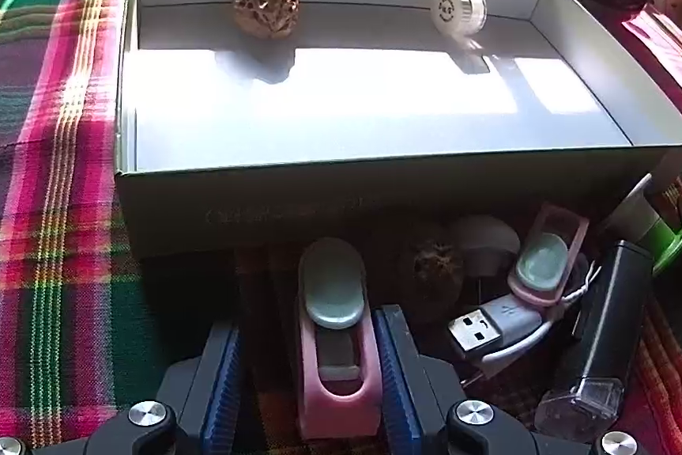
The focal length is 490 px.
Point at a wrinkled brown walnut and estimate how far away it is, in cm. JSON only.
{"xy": [267, 5], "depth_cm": 19.5}
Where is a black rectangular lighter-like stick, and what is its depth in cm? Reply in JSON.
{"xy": [600, 339], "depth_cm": 11.3}
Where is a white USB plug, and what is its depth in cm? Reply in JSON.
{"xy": [490, 330], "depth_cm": 12.1}
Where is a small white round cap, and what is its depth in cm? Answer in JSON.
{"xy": [457, 9], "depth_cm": 22.7}
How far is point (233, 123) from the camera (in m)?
0.175
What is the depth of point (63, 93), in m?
0.175
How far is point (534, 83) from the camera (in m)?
0.230
